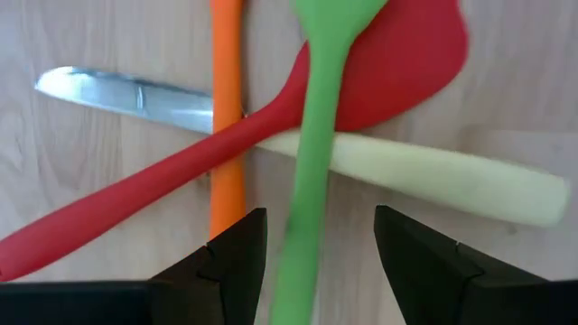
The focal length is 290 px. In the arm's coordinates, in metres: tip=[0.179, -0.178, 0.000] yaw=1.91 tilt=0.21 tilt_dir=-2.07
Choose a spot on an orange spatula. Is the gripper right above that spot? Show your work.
Orange spatula: at (228, 188)
Where the gripper would land: (318, 216)
Gap right in the image ≈ -0.035 m
Gap up in the image ≈ 0.009 m
Image right, in the arm's axes = (cos(yaw), sin(yaw)) = (cos(1.91), sin(1.91)) = (-0.333, 0.943)
Image up, in the arm's axes = (-sin(yaw), cos(yaw)) = (-0.943, -0.333)
Move = gap right · image right + gap up · image up = -0.035 · (-0.333, 0.943) + 0.009 · (-0.943, -0.333) = (0.003, -0.036) m
Goal = tip + move = (0.179, -0.178) + (0.003, -0.036) = (0.182, -0.214) m
Distance to move = √(0.003² + (-0.036)²) = 0.036 m
Lined up (within 0.02 m)? 0.036 ≥ 0.02, so no
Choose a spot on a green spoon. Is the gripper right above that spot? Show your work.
Green spoon: at (311, 154)
Where the gripper would land: (318, 216)
Gap right in the image ≈ -0.002 m
Gap up in the image ≈ 0.023 m
Image right, in the arm's axes = (cos(yaw), sin(yaw)) = (cos(1.91), sin(1.91)) = (-0.333, 0.943)
Image up, in the arm's axes = (-sin(yaw), cos(yaw)) = (-0.943, -0.333)
Move = gap right · image right + gap up · image up = -0.002 · (-0.333, 0.943) + 0.023 · (-0.943, -0.333) = (-0.021, -0.010) m
Goal = tip + move = (0.179, -0.178) + (-0.021, -0.010) = (0.158, -0.188) m
Distance to move = √((-0.021)² + (-0.010)²) = 0.023 m
Lined up (within 0.02 m)? 0.023 ≥ 0.02, so no
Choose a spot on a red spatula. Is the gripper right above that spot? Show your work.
Red spatula: at (362, 81)
Where the gripper would land: (318, 216)
Gap right in the image ≈ 0.015 m
Gap up in the image ≈ 0.049 m
Image right, in the arm's axes = (cos(yaw), sin(yaw)) = (cos(1.91), sin(1.91)) = (-0.333, 0.943)
Image up, in the arm's axes = (-sin(yaw), cos(yaw)) = (-0.943, -0.333)
Move = gap right · image right + gap up · image up = 0.015 · (-0.333, 0.943) + 0.049 · (-0.943, -0.333) = (-0.051, -0.002) m
Goal = tip + move = (0.179, -0.178) + (-0.051, -0.002) = (0.128, -0.180) m
Distance to move = √((-0.051)² + (-0.002)²) = 0.051 m
Lined up (within 0.02 m)? 0.051 ≥ 0.02, so no
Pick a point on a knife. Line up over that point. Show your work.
Knife: at (126, 95)
Where the gripper would land: (318, 216)
Gap right in the image ≈ -0.086 m
Gap up in the image ≈ 0.046 m
Image right, in the arm's axes = (cos(yaw), sin(yaw)) = (cos(1.91), sin(1.91)) = (-0.333, 0.943)
Image up, in the arm's axes = (-sin(yaw), cos(yaw)) = (-0.943, -0.333)
Move = gap right · image right + gap up · image up = -0.086 · (-0.333, 0.943) + 0.046 · (-0.943, -0.333) = (-0.015, -0.096) m
Goal = tip + move = (0.179, -0.178) + (-0.015, -0.096) = (0.164, -0.274) m
Distance to move = √((-0.015)² + (-0.096)²) = 0.097 m
Lined up to begin with (within 0.02 m)? 0.097 ≥ 0.02, so no
